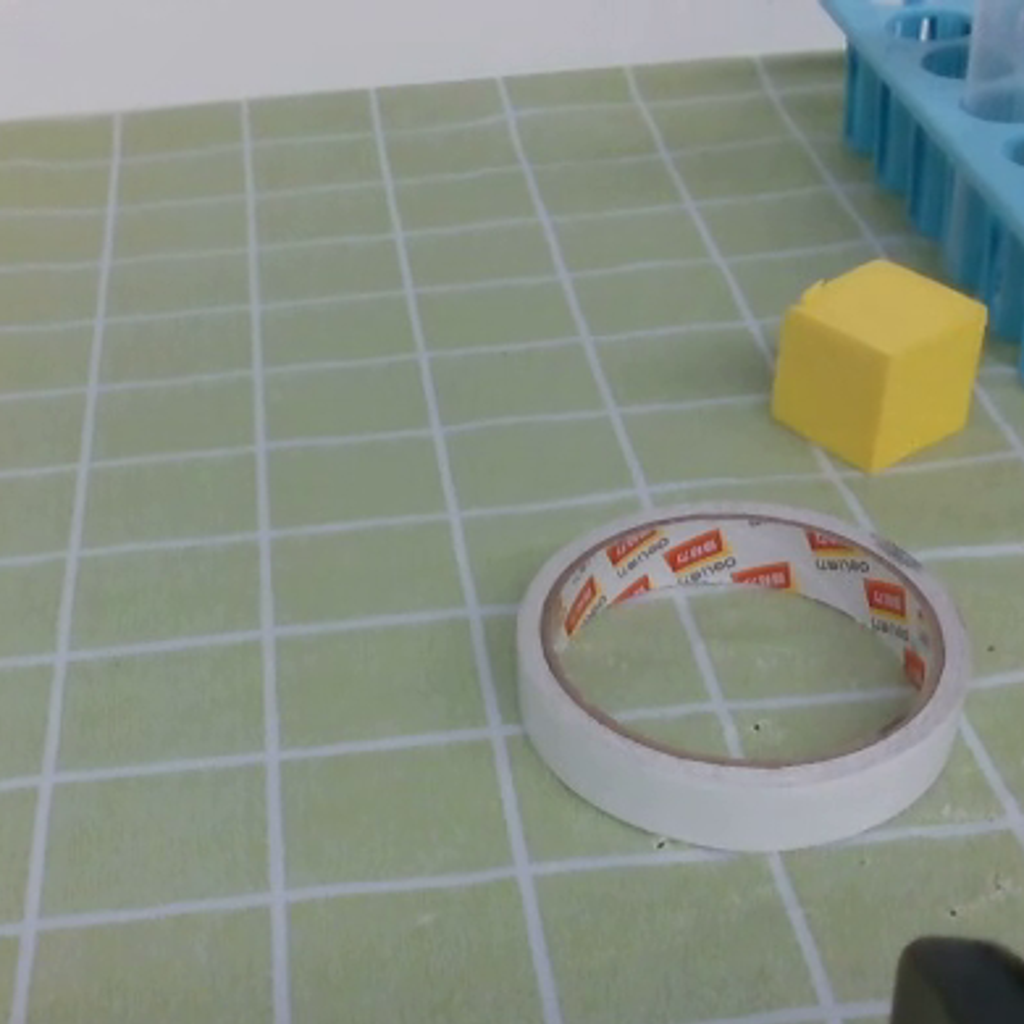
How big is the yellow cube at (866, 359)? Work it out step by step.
Physical size ~ 5.3 cm
Opposite edges: (786, 319), (967, 409)
Apparent size = sqrt((967 - 786)**2 + (409 - 319)**2) = 202 px
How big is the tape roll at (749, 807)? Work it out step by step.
Physical size ~ 9.1 cm
Opposite edges: (518, 677), (967, 677)
Apparent size = 967 - 518 = 449 px
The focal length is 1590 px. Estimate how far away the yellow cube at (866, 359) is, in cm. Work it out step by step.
Distance from the camera = focal length * physical size / apparent size = 1590 * 5.3 / 202 = 41.7 cm
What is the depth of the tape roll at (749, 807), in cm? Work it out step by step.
Distance from the camera = focal length * physical size / apparent size = 1590 * 9.1 / 449 = 32.2 cm
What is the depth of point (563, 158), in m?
0.578
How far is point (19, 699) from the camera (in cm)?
36.7
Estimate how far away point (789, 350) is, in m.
0.420
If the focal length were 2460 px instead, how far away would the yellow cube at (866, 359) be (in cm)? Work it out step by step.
Distance from the camera = focal length * physical size / apparent size = 2460 * 5.3 / 202 = 64.5 cm
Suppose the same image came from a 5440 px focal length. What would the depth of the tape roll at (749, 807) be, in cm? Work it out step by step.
Distance from the camera = focal length * physical size / apparent size = 5440 * 9.1 / 449 = 110.3 cm
